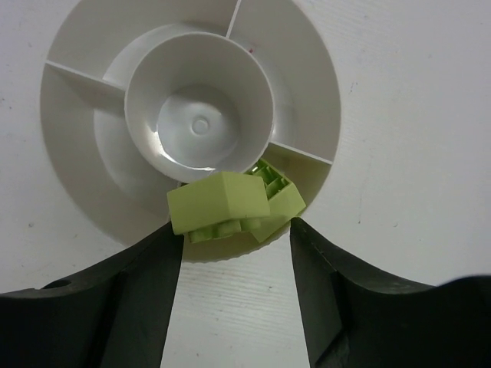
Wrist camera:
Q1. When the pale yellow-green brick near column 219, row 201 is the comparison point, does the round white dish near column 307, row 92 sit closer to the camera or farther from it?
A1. Farther

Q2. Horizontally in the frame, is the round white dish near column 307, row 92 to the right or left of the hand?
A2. Right

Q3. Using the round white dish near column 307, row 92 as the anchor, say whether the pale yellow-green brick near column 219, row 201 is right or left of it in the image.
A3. Left

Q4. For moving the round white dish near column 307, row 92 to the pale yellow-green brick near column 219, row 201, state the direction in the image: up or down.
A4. Down

